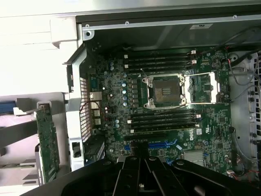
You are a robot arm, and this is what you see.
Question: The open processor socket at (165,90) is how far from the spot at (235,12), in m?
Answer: I'd say 0.183 m.

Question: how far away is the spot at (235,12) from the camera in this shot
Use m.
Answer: Maybe 0.203 m.

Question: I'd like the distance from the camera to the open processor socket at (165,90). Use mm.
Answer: Estimated at 351 mm.

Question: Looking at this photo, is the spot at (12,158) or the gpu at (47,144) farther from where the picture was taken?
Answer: The spot at (12,158) sits farther back.

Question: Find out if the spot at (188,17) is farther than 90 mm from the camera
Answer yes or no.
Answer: Yes

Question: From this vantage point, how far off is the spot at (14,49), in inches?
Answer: Close to 14.4 in.

